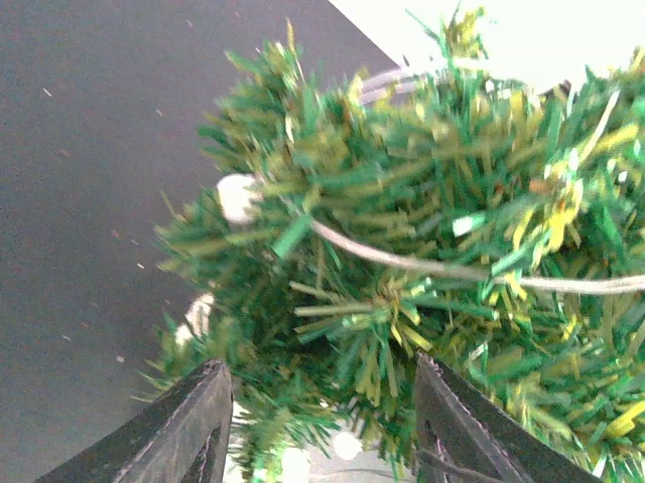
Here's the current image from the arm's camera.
- Estimate depth: the spot at (135,380). (in cm) Reply in plain English.
- The camera is 24.2 centimetres from the spot at (135,380).
- Does the spot at (114,154) lie farther from the camera than the spot at (188,458)? Yes or no?
- yes
- the spot at (75,274) further from lens than the spot at (197,58)
Yes or no?
- no
- Which is nearer to the camera, would you say: the spot at (196,398) or the spot at (186,109)? Reply in plain English.
- Pretty sure it's the spot at (196,398).
- How much distance lies between the spot at (114,154) and the spot at (186,109), point to point? (in cm) Reply in plain English.
- Looks like 8.5 centimetres.
- distance from the spot at (75,274) to the spot at (135,380)? (in cm) Reply in plain English.
- 7.6 centimetres
